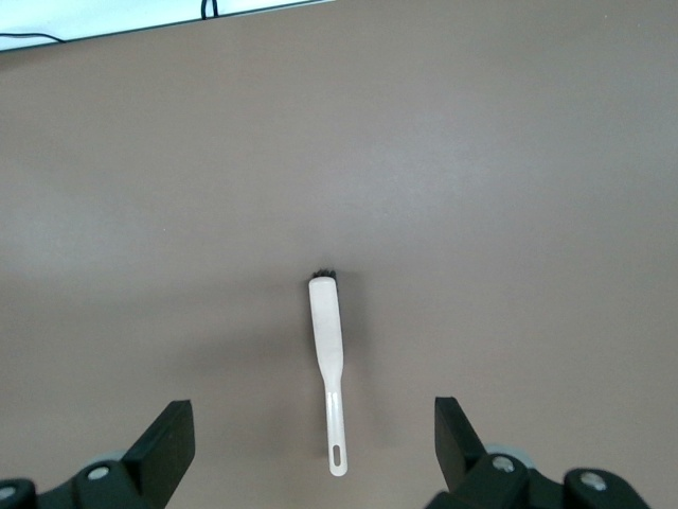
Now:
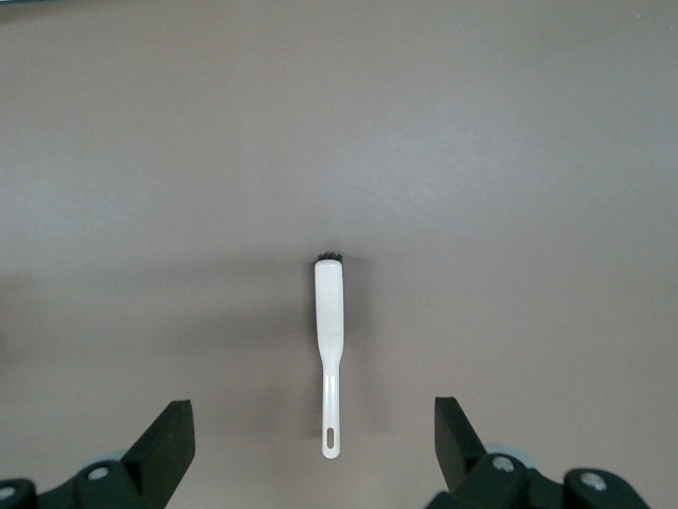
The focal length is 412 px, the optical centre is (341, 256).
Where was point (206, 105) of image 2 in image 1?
[191, 134]
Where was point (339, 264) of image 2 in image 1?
[332, 281]
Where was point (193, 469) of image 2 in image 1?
[202, 496]
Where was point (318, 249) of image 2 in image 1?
[311, 267]
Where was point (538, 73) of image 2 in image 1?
[514, 79]
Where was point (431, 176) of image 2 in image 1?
[417, 187]
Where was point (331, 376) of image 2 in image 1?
[333, 393]
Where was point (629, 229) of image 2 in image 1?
[619, 224]
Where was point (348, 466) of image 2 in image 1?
[356, 482]
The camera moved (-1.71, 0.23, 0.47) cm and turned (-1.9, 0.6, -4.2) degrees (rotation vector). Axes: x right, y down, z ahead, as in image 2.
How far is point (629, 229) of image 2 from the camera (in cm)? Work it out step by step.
Same point in image 1: (619, 224)
Lens distortion: small
With the camera's turn undone = (619, 224) rotated by (1.9, -0.6, 4.2) degrees = (615, 231)
Parallax in x = 615 - 629 = -14 px
Pixels from centre = 615 - 341 = 274 px
Depth = (focal length * move right - pixels from centre * move ahead) / parallax = (412 * (-1.71) - 274 * 0.47) / (-14) = (-704.52 - 128.78) / (-14) = -833.3 / (-14) = 59.5 cm
